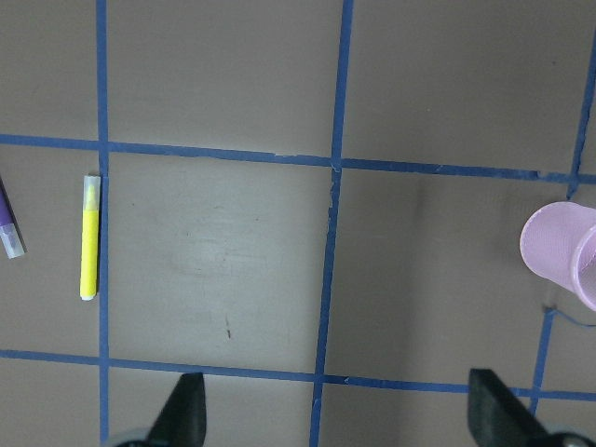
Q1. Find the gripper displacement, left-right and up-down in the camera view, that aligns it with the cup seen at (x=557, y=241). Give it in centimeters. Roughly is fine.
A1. 21 cm right, 2 cm up

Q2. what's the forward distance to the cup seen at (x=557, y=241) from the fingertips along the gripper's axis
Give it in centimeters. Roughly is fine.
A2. About 23 cm

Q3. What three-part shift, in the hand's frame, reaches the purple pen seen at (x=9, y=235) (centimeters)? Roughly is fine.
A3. 32 cm left, 1 cm up, 30 cm forward

